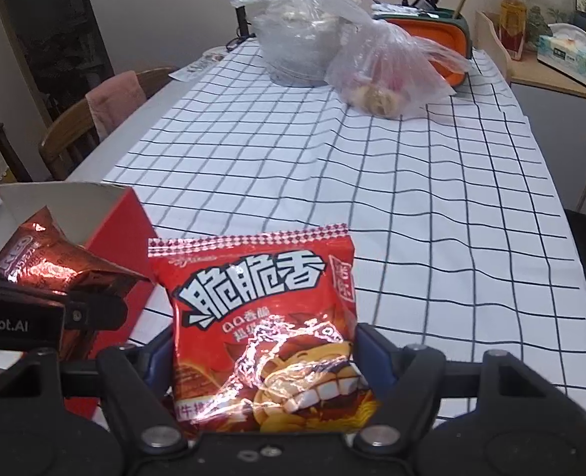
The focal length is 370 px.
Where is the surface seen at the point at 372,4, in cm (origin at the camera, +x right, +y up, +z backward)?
(15.9, 44.9, -60.3)

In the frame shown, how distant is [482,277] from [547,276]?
82 mm

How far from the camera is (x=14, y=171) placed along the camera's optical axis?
5.273 ft

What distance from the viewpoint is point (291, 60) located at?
2.209 feet

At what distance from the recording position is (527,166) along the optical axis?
45.4 cm

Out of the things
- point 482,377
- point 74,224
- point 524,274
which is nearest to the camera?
point 482,377

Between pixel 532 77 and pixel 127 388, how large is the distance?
874 millimetres

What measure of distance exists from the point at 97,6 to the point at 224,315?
1.414 metres

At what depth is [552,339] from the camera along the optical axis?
0.278 meters

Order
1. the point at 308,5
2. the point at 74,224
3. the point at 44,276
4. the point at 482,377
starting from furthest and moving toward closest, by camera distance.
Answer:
1. the point at 308,5
2. the point at 74,224
3. the point at 44,276
4. the point at 482,377

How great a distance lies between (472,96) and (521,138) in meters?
0.155

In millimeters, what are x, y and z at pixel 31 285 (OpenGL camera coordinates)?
(-129, -23, -150)

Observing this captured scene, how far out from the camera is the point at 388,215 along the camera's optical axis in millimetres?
417

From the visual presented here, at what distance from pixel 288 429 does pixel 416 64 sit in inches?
21.36

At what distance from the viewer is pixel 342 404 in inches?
4.42

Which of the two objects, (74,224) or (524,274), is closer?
(524,274)

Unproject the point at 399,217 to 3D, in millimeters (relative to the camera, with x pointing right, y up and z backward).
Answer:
(122, 24, -415)

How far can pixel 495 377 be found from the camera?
0.073m

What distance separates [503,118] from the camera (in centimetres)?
54.7

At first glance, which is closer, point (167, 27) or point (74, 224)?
point (74, 224)

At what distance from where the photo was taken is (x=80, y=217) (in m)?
0.396

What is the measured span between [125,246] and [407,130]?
43.4 centimetres
